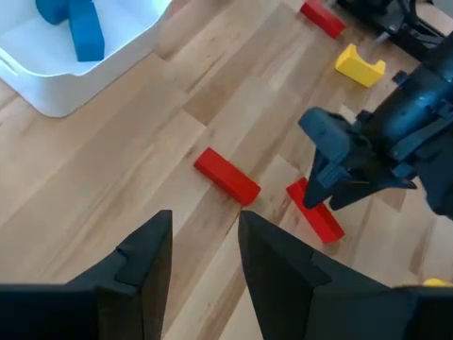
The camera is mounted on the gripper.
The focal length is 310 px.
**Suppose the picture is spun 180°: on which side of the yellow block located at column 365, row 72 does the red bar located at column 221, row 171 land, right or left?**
right

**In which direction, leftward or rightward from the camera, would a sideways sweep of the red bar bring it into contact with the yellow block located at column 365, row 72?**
rightward

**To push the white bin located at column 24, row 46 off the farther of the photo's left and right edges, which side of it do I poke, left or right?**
left

